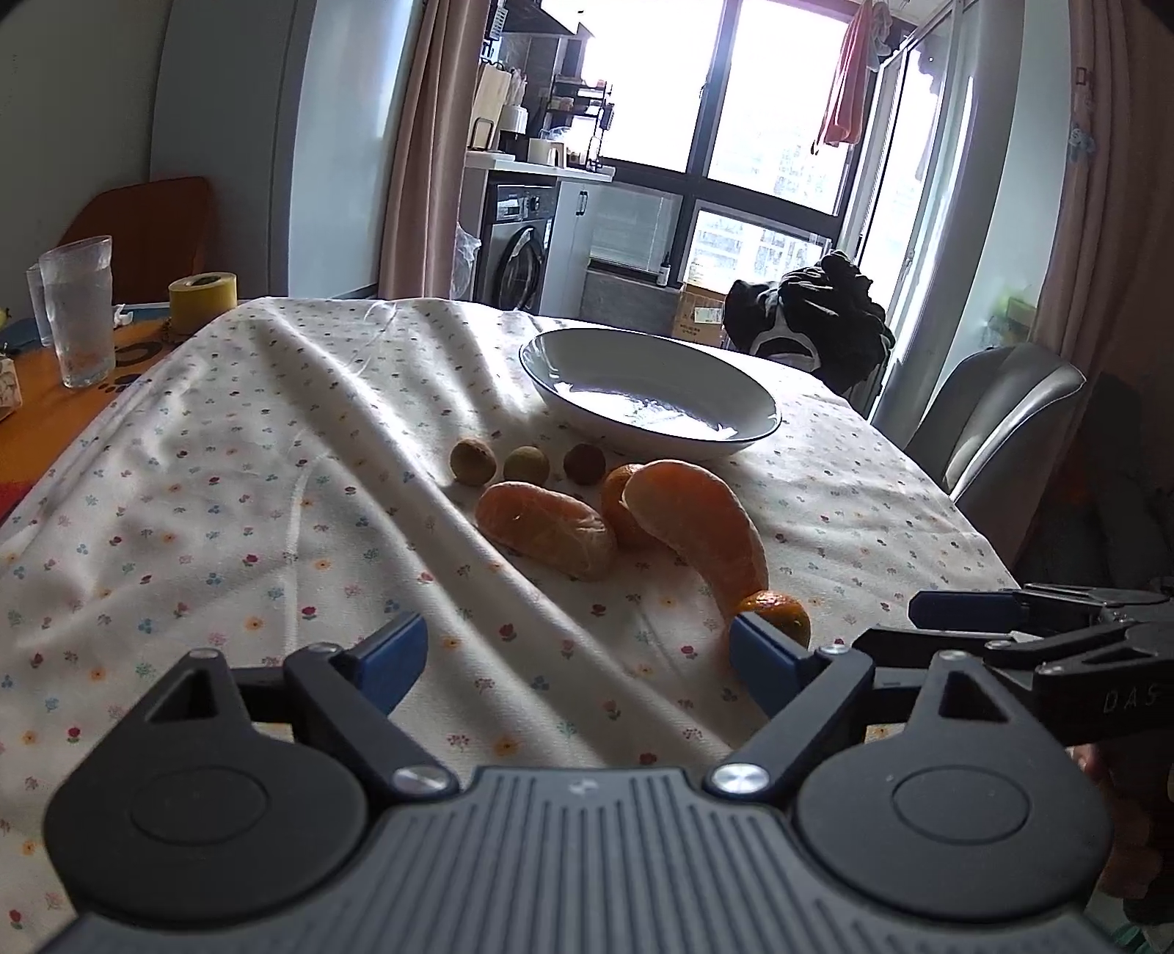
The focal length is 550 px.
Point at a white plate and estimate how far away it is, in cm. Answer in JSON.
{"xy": [650, 395], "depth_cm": 46.4}
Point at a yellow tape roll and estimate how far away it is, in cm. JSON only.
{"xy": [205, 296], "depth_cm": 44.0}
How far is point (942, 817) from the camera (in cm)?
4.4
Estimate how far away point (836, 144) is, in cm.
177.3
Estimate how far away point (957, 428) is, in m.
1.111
